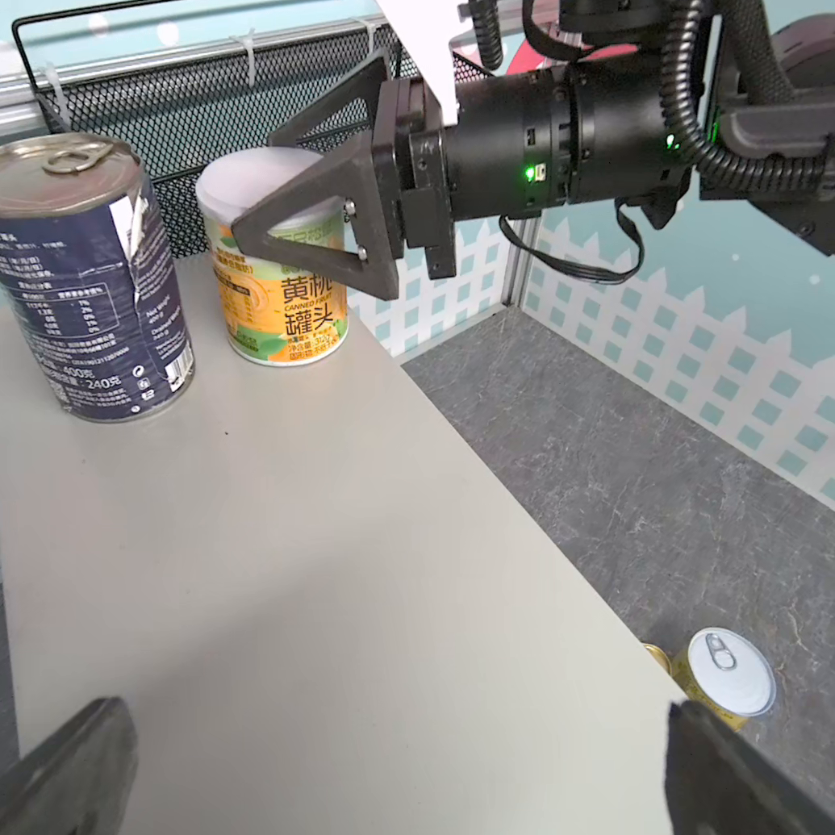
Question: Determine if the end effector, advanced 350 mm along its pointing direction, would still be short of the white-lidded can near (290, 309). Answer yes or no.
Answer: No.

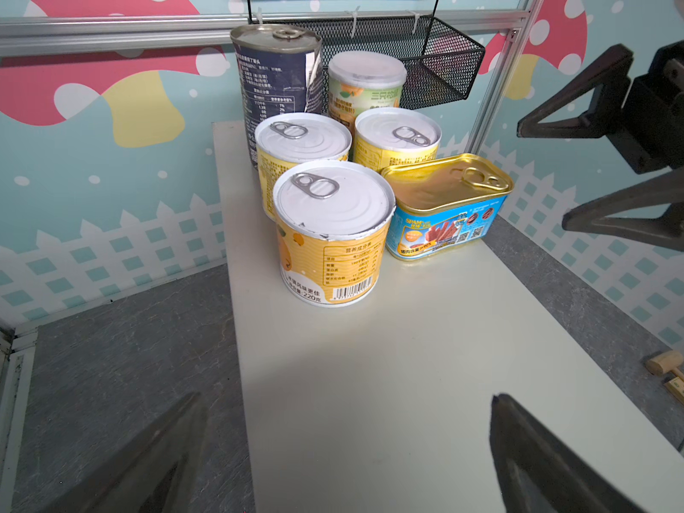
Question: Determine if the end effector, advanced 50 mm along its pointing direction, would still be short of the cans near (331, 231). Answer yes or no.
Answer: Yes.

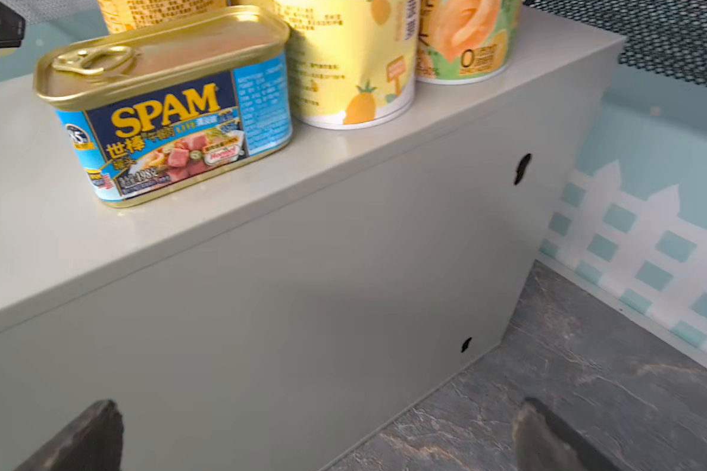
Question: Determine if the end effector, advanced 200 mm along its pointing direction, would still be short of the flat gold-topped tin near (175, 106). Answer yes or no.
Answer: No.

